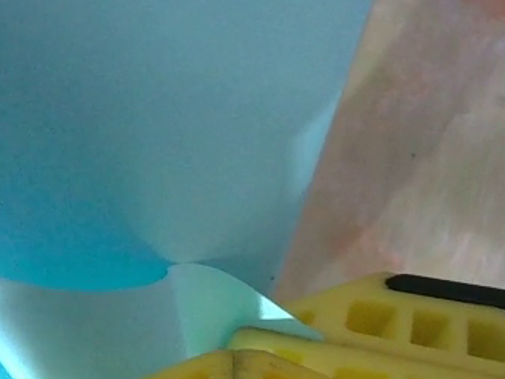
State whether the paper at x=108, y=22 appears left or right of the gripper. Left.
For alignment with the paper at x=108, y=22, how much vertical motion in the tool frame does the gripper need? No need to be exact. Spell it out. Five centimetres up.
